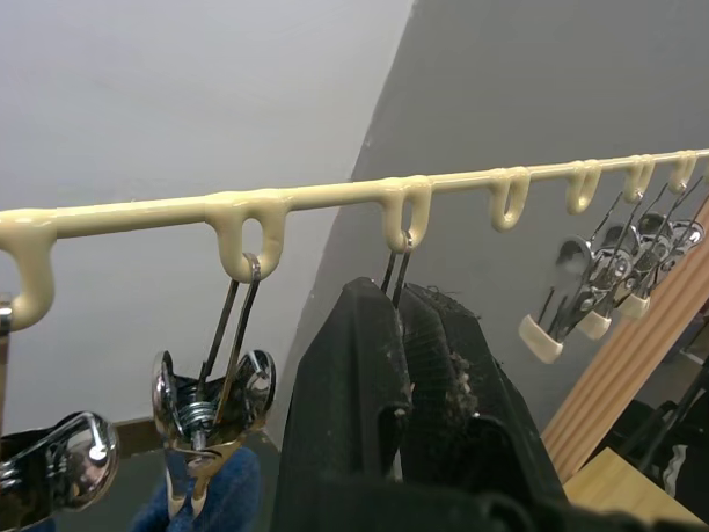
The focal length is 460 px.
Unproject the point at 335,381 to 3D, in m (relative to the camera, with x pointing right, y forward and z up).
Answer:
(-0.003, 0.066, -0.017)

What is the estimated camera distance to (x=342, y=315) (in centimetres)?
8.0

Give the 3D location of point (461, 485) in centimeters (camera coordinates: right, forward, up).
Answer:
(1.5, 6.5, -3.1)

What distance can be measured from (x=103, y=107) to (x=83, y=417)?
67.6cm

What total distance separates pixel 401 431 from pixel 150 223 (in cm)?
5.9

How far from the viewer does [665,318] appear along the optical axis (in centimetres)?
40.6

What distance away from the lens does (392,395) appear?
6.4 cm

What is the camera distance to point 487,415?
0.209ft

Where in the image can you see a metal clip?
(395, 266)

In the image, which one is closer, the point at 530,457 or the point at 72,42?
the point at 530,457

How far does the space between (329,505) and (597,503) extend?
504mm

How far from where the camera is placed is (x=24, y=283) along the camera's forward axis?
8.4cm

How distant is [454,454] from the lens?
0.213 ft

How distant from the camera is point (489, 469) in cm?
6.3

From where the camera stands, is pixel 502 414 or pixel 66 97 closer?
pixel 502 414

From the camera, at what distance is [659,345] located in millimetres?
425

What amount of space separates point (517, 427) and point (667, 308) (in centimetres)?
42.2
